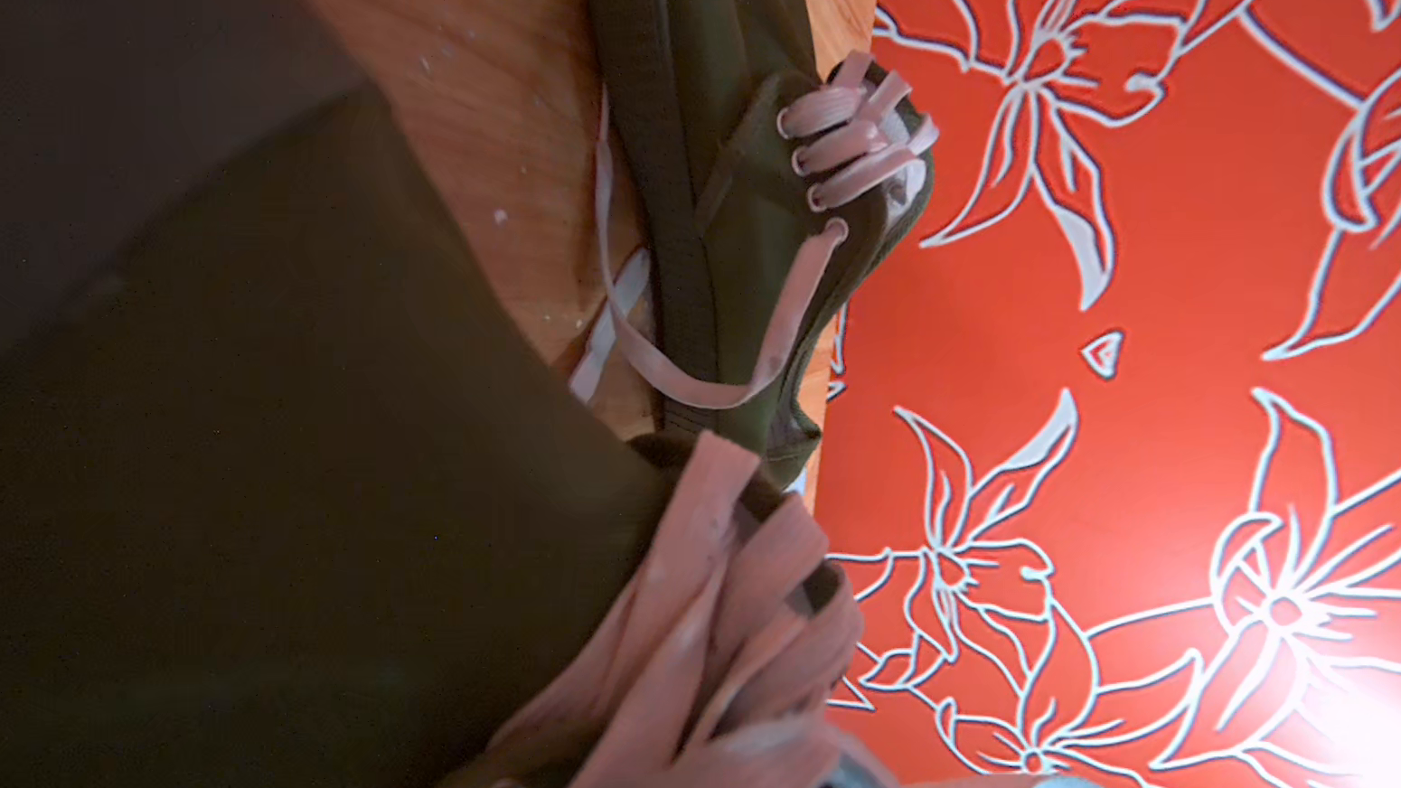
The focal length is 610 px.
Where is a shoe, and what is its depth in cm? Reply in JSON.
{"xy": [774, 160], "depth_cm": 19.6}
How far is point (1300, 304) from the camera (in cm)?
53.7
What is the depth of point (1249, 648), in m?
0.602
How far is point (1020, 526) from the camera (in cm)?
65.9
